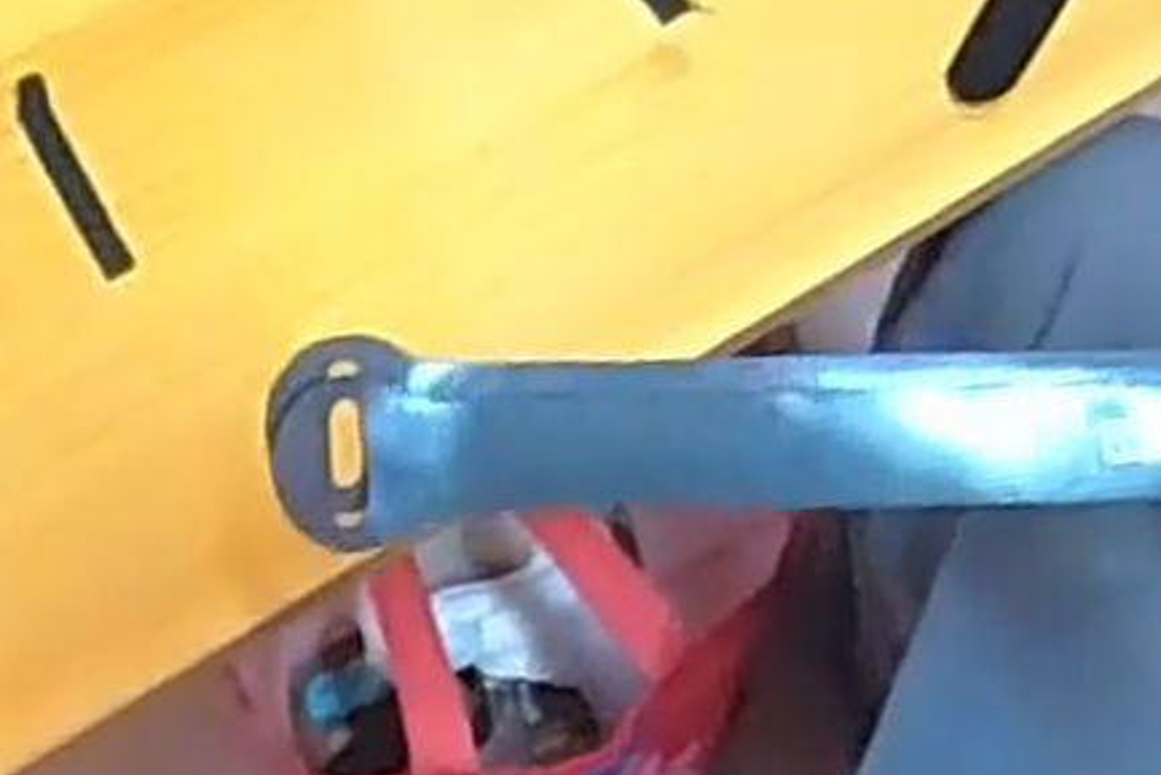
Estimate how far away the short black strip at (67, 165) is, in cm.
51.5
